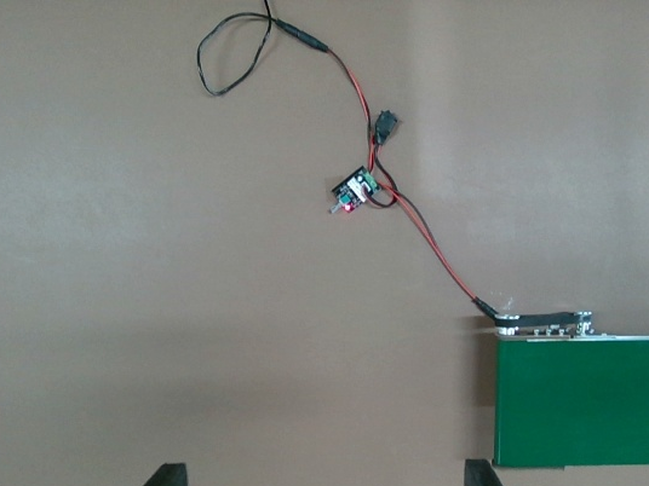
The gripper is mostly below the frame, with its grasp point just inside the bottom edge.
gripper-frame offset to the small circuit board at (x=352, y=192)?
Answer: Right: 0.2 centimetres, up: 15.0 centimetres, forward: 41.8 centimetres.
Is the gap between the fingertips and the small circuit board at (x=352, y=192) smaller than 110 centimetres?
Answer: Yep.
